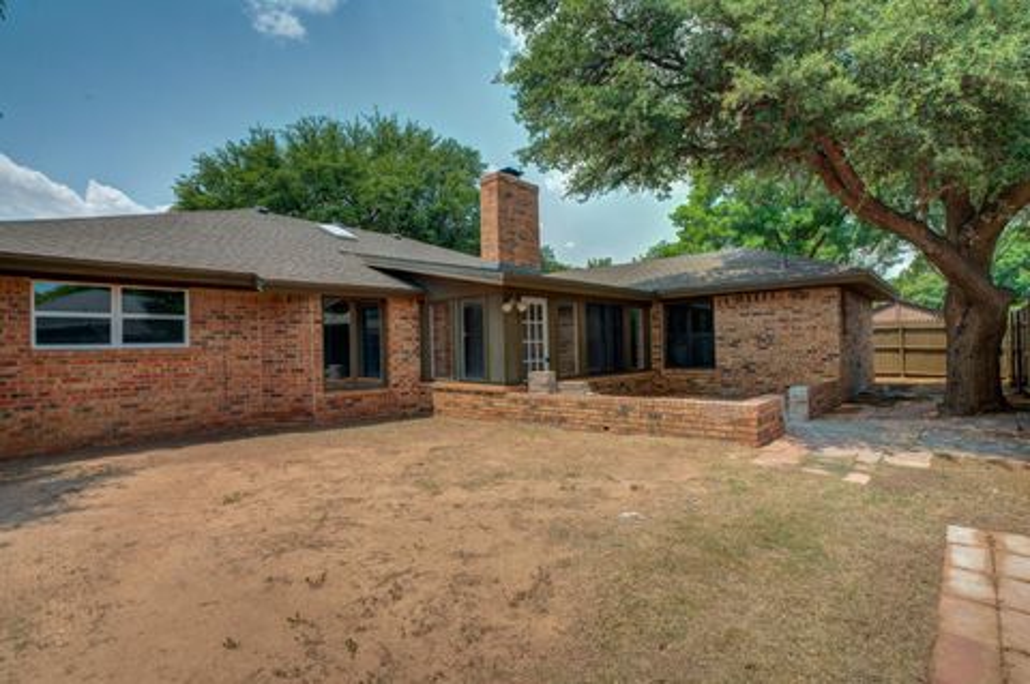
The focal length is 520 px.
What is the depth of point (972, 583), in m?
2.846
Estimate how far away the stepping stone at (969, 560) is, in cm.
319.5
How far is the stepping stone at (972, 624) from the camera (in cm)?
248.8
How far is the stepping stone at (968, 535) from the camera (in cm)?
352.9
